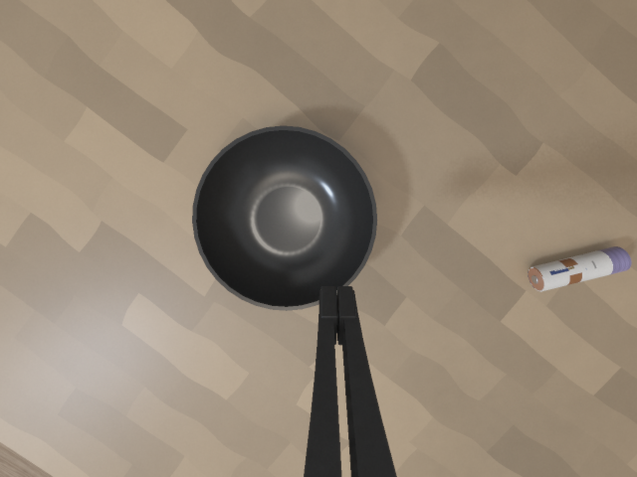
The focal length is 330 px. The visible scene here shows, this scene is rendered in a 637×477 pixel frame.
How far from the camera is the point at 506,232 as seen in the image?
278 millimetres

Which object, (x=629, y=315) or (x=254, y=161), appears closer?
(x=254, y=161)

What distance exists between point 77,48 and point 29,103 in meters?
0.060

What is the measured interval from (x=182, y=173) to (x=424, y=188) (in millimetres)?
202

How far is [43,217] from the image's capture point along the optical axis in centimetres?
27.7

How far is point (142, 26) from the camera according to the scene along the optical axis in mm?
260

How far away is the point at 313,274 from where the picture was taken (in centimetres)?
26.9

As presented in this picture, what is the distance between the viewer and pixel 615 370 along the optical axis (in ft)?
0.958

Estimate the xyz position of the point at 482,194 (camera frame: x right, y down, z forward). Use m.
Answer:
(0.137, -0.037, 0.275)

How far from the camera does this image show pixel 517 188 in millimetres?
274

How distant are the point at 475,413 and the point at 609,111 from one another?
0.280 meters

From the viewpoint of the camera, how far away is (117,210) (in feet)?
0.906

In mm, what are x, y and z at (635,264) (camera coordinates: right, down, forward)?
(272, 23, 282)

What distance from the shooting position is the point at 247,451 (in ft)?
0.986

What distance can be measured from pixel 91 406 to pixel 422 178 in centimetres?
35.5

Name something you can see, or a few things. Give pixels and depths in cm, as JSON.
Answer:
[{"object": "bowl", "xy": [284, 217], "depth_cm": 27.3}, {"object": "battery", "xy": [579, 268], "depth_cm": 26.1}]

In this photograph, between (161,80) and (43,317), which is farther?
(43,317)
